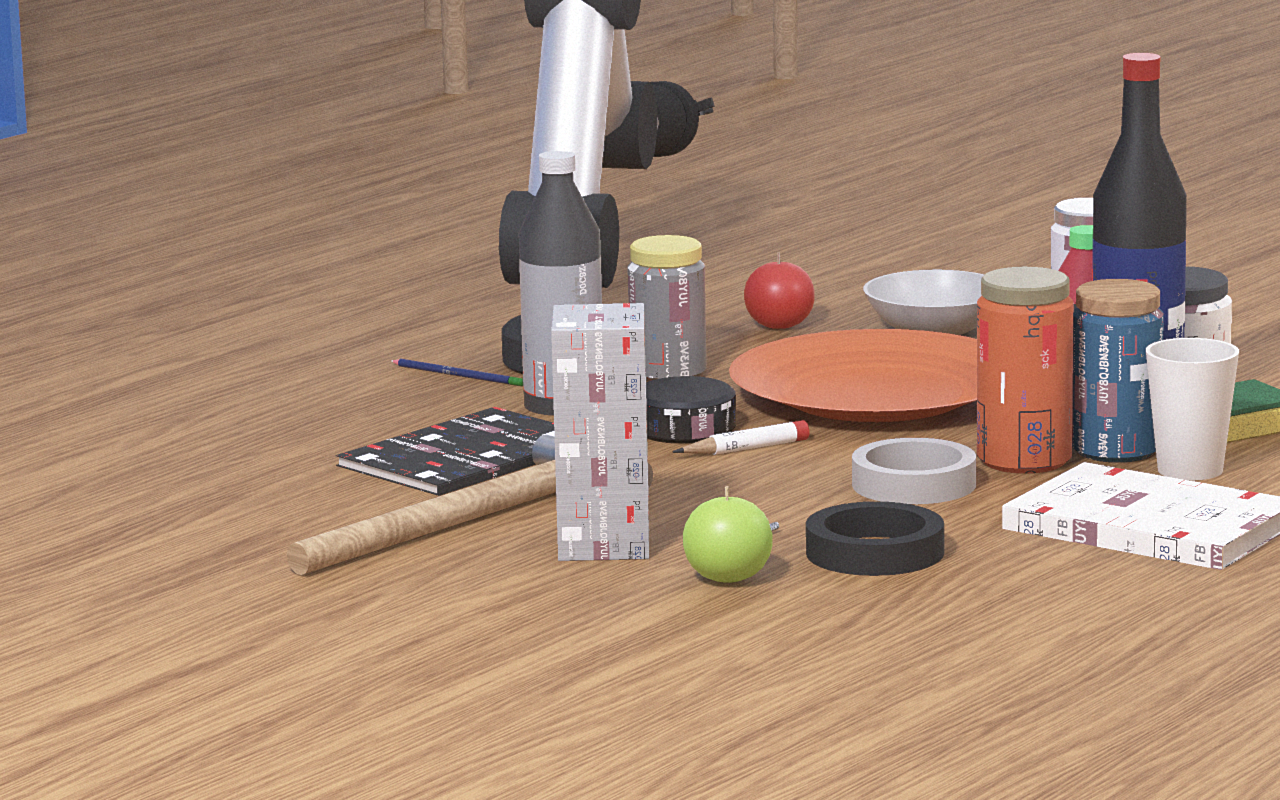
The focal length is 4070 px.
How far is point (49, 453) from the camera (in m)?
3.339
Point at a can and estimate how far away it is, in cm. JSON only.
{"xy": [689, 409], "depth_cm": 331.3}
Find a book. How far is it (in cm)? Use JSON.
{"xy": [1147, 515], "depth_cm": 306.1}
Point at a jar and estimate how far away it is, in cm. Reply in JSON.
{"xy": [1114, 369], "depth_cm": 322.2}
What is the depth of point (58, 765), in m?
2.672
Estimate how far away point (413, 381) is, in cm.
351.7
